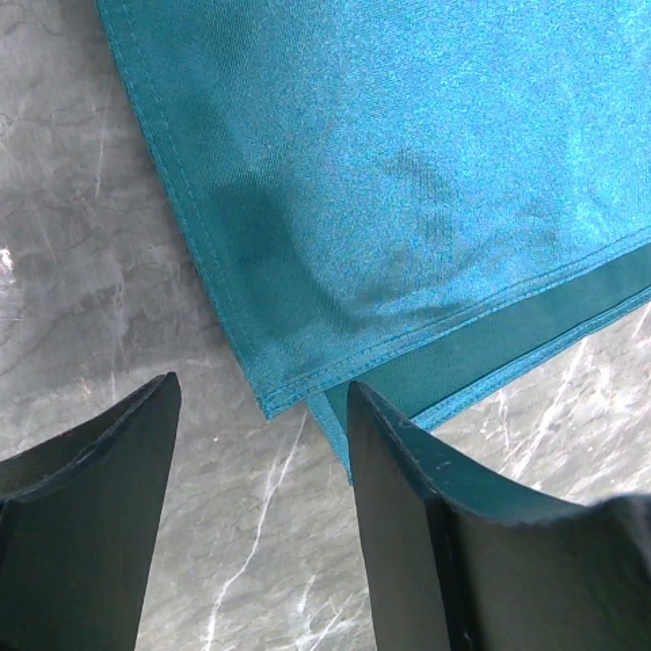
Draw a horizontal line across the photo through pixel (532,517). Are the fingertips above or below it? Above.
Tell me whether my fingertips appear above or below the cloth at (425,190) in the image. Below.
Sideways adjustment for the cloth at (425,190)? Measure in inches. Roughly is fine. Right by 2in.
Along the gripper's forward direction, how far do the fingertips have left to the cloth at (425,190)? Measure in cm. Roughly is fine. About 6cm.
